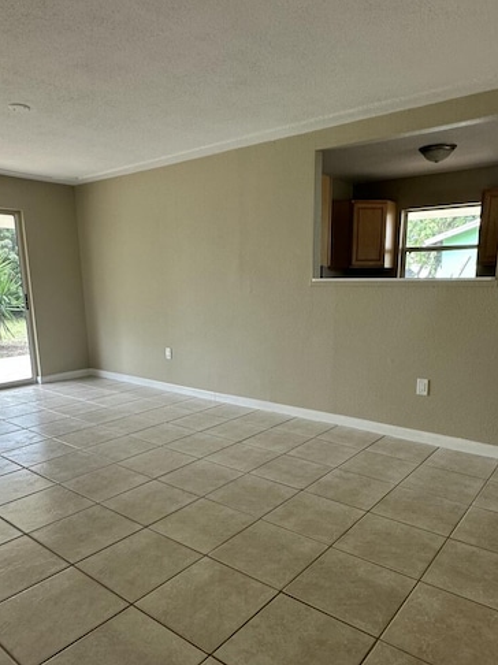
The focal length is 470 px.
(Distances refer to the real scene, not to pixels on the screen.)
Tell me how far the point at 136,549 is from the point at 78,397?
11.0 feet

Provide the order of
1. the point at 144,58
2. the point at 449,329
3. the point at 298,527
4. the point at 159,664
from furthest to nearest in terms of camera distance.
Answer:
the point at 449,329 > the point at 144,58 > the point at 298,527 > the point at 159,664

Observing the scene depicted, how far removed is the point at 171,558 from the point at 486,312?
8.57 feet

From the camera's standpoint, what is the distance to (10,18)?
7.69ft

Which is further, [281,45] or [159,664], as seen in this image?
[281,45]

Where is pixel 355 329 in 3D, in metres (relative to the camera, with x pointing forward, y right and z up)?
(3.86, 0.87, 0.00)

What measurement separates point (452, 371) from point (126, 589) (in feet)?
8.74

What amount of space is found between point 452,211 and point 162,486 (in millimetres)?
4548

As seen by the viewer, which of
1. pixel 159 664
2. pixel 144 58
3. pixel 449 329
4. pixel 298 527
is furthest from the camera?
pixel 449 329

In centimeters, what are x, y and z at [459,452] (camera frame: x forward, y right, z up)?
(336, 155, -91)

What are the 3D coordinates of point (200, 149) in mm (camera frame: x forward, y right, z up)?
(4678, -466, 1696)

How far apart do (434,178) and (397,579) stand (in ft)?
15.7

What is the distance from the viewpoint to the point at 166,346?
5368 mm

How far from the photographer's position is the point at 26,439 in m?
3.73

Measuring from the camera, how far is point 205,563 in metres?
2.01

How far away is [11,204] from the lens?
5.56 m

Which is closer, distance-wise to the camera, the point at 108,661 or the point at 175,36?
the point at 108,661

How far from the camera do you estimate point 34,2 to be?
7.27 feet

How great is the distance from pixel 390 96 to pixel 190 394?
3335 millimetres

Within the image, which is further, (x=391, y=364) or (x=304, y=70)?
(x=391, y=364)

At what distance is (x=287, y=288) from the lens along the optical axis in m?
4.22

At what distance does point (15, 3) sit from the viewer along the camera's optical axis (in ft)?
7.30

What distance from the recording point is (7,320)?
563 cm
